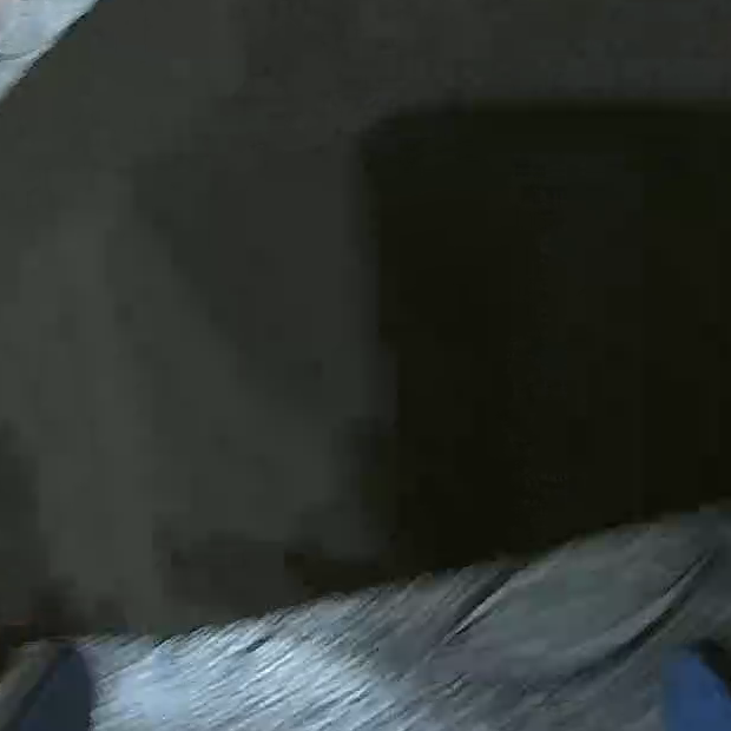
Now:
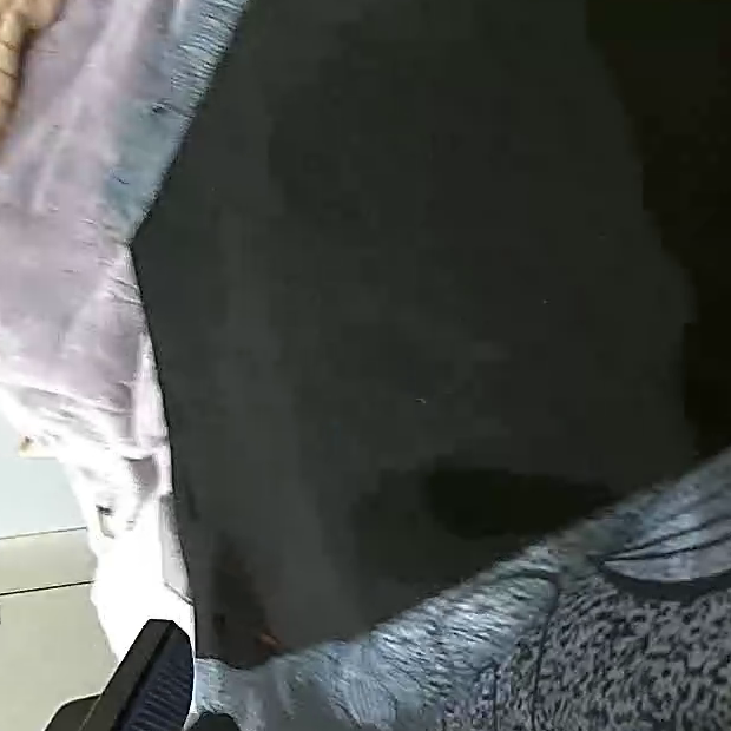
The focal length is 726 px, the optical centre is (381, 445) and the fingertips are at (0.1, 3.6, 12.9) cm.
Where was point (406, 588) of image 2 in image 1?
[193, 606]
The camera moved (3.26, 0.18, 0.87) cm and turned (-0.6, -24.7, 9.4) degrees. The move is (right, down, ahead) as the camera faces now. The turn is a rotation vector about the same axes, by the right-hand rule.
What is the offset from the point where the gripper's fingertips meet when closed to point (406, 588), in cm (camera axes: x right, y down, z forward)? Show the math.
Match in image 1: (193, 606)
Lens distortion: small
With the camera's turn undone = (193, 606) rotated by (0.6, 24.7, -9.4) degrees = (538, 599)
Parallax in x = 538 - 406 = 132 px
Pixels from centre = 538 - 381 = 157 px
Depth = (focal length * move right - pixels from centre * move ahead) / parallax = (726 * 3.26 - 157 * 0.87) / 132 = (2366.76 - 136.59) / 132 = 2230.17 / 132 = 16.9 cm
Right of the camera = (x - centre x) * depth / focal length = (406 - 381) * 16.9 / 726 = 0.6 cm
Down from the camera = (y - centre y) * depth / focal length = (588 - 445) * 16.9 / 726 = 3.3 cm
From the fingertips = (right, down, depth) - fingertips = (0.6, 3.3, 16.9) - (0.1, 3.6, 12.9) = (0.5, -0.3, 4.0) cm
Would closing now pinch that exact spot? no
